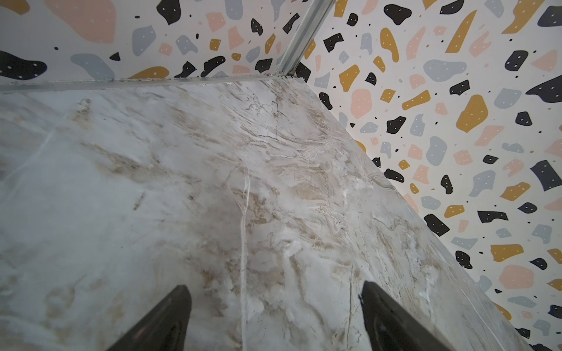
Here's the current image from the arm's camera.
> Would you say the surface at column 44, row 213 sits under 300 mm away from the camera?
Yep
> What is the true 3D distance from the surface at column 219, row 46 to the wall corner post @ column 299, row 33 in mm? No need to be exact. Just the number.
201
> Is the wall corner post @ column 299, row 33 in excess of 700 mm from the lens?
Nope
